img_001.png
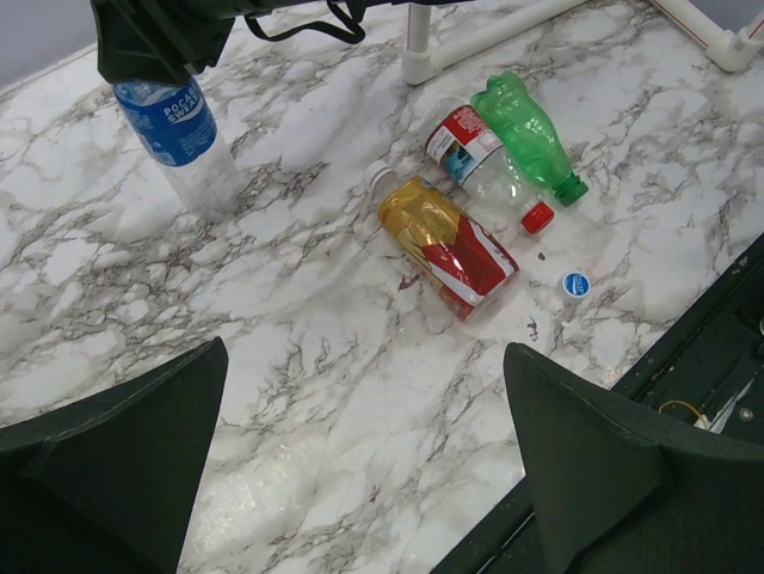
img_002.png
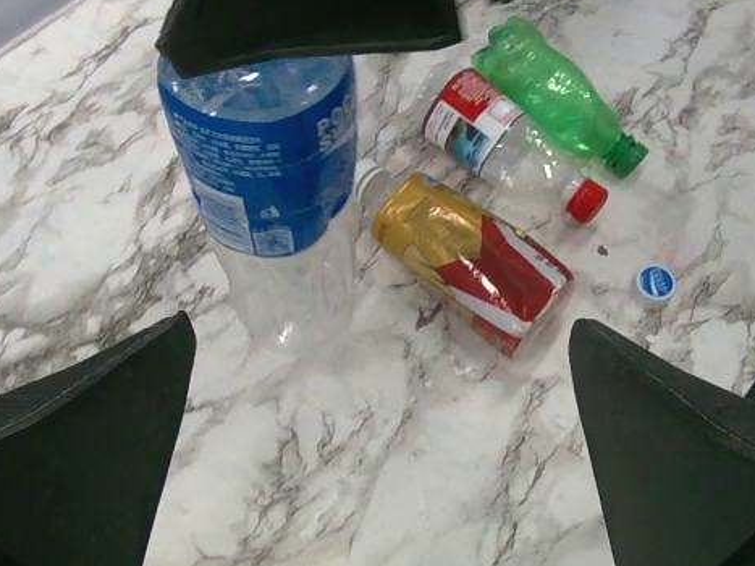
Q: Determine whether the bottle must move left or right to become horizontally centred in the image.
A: left
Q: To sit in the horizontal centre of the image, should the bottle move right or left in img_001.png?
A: left
